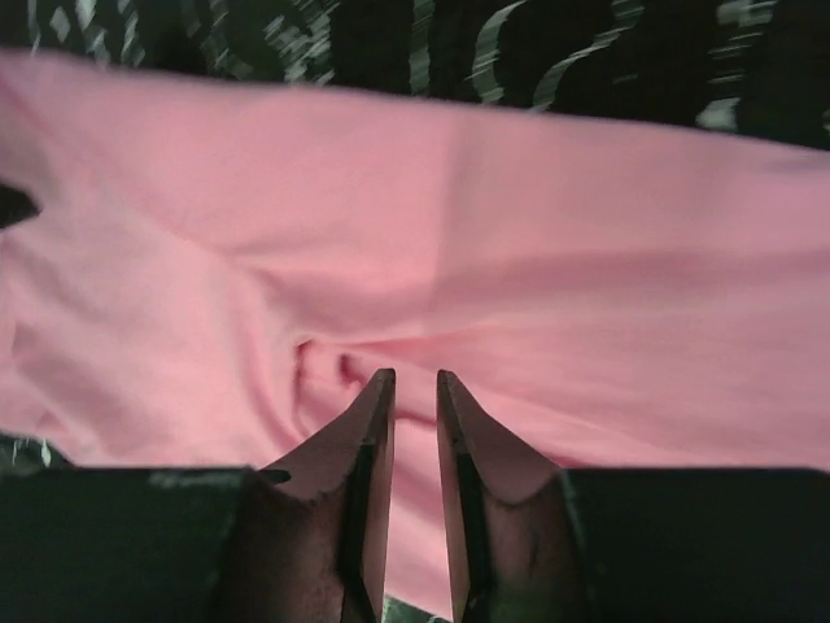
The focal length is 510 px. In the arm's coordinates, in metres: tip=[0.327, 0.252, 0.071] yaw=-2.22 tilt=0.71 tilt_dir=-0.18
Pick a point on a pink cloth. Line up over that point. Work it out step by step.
Pink cloth: at (237, 249)
Going straight down, the gripper lands at: (460, 340)
Error right in the image ≈ -0.098 m
Error up in the image ≈ 0.031 m
Image right, in the arm's axes = (cos(yaw), sin(yaw)) = (cos(-2.22), sin(-2.22)) = (-0.605, -0.797)
Image up, in the arm's axes = (-sin(yaw), cos(yaw)) = (0.797, -0.605)
Move = error right · image right + error up · image up = -0.098 · (-0.605, -0.797) + 0.031 · (0.797, -0.605) = (0.084, 0.059) m
Target = tip + move = (0.327, 0.252) + (0.084, 0.059) = (0.411, 0.311) m
Distance to move = √(0.084² + 0.059²) = 0.103 m
Lined up before moving (within 0.02 m)? 0.103 ≥ 0.02, so no
